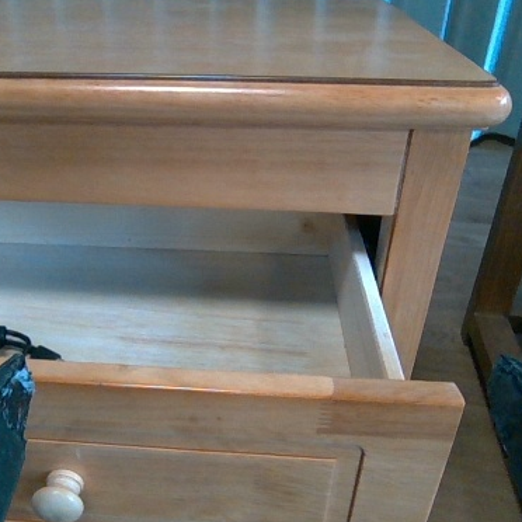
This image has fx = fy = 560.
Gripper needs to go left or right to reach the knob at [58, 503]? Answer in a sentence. To bring the tool in line with the knob at [58, 503], nudge it left.
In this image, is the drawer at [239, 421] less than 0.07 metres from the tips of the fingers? nope
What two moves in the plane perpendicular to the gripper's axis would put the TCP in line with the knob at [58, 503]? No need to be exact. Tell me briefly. The gripper should go 8 centimetres left and 17 centimetres down.
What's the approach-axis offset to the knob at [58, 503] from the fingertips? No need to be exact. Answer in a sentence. To be level with the knob at [58, 503], the gripper must still advance 9 centimetres.
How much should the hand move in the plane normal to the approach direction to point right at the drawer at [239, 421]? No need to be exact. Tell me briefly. Go 1 centimetre right and 13 centimetres down.
